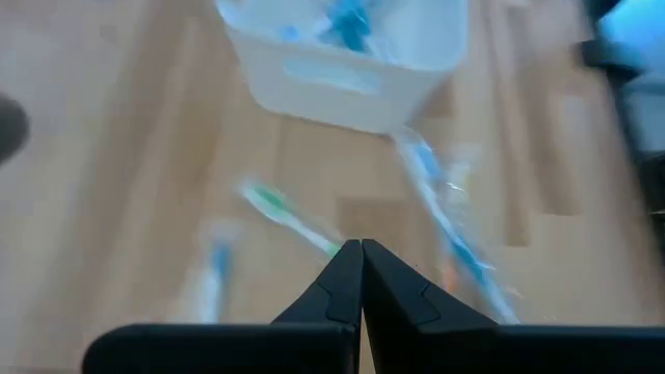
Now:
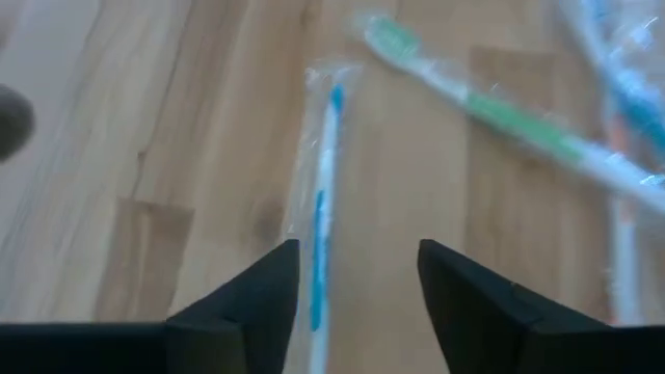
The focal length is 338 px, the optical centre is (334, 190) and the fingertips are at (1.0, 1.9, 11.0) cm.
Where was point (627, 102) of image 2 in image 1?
[457, 246]
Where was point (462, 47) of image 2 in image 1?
[331, 198]
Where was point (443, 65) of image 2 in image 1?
[310, 224]
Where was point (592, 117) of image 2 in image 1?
[432, 259]
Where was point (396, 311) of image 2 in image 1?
out of view
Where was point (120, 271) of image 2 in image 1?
out of view
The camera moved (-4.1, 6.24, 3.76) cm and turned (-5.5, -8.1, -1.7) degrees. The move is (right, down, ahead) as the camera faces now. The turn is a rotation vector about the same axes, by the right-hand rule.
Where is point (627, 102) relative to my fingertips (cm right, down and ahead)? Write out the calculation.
Match in image 1: (457, 246)
Lens distortion: small
Corrected for the turn = (457, 246) rotated by (5.5, 8.1, 1.7) degrees = (511, 220)
Disparity in y = 220 − 102 = 118 px
Pixels from centre = 220 − 190 = 30 px
Depth = (focal length × move down − pixels from centre × move ahead) ÷ disparity = (338 × 6.24 − 30 × 3.76) ÷ 118 = (2109.12 − 112.8) ÷ 118 = 1996.32 ÷ 118 = 16.9 cm
Right of the camera ≈ 14.8 cm
Down from the camera ≈ -4.5 cm
Offset = (right, down, depth) − fingertips = (14.8, -4.5, 16.9) − (1.0, 1.9, 11.0) = (13.8, -6.4, 5.9) cm
Would closing now pinch that exact spot? no
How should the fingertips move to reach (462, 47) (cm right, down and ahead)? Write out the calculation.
Match in image 1: (331, 198)
Lens distortion: small
Corrected for the turn = (331, 198) rotated by (5.5, 8.1, 1.7) degrees = (379, 166)
Disparity in y = 166 − 47 = 119 px
Pixels from centre = 166 − 190 = -24 px
Depth = (focal length × move down − pixels from centre × move ahead) ÷ disparity = (338 × 6.24 − (-24) × 3.76) ÷ 119 = (2109.12 − (-90.24)) ÷ 119 = 2199.36 ÷ 119 = 18.5 cm
Right of the camera = (x − centre x) × depth ÷ focal length = (462 − 334) × 18.5 ÷ 338 = 7.0 cm
Down from the camera = (y − centre y) × depth ÷ focal length = (47 − 190) × 18.5 ÷ 338 = -7.8 cm
Offset = (right, down, depth) − fingertips = (7.0, -7.8, 18.5) − (1.0, 1.9, 11.0) = (6.0, -9.7, 7.5) cm
Would closing now pinch that exact spot? no
